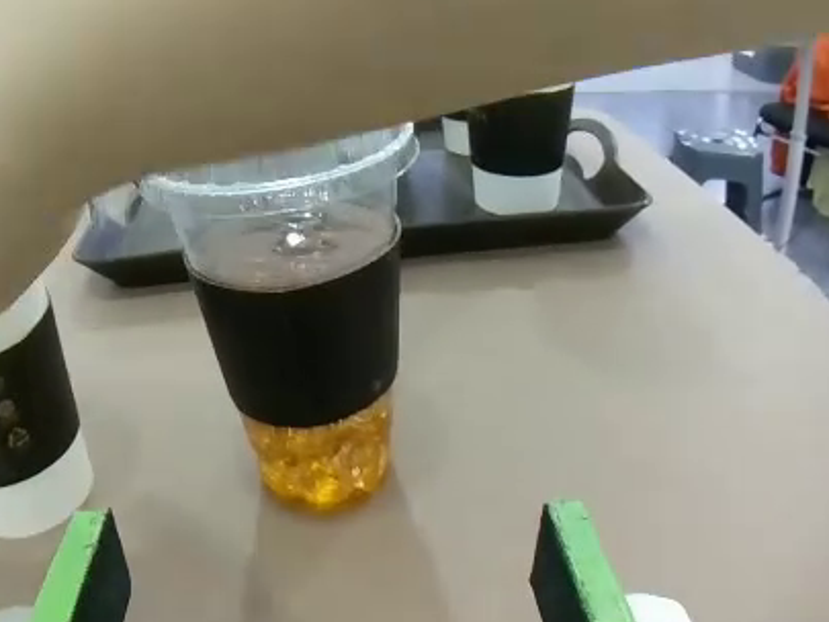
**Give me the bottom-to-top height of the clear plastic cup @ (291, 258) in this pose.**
0.147 metres

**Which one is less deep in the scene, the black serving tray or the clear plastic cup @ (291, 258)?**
The clear plastic cup

